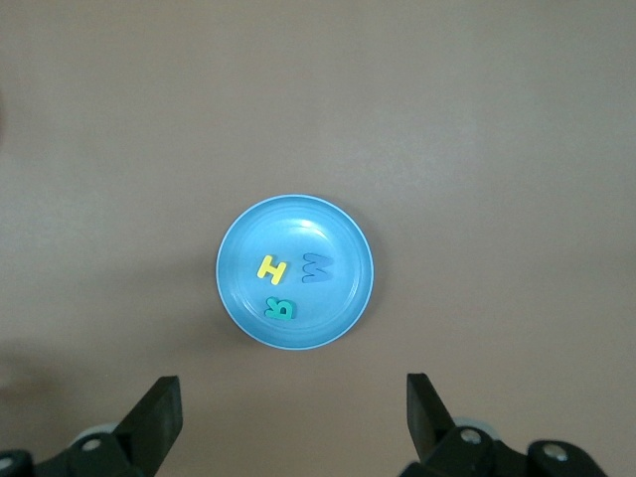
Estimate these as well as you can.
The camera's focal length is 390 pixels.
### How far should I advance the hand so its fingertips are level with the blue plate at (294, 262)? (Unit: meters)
approximately 0.336 m

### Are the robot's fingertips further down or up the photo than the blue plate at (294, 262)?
down

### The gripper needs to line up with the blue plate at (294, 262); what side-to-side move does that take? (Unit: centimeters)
1.9 cm left

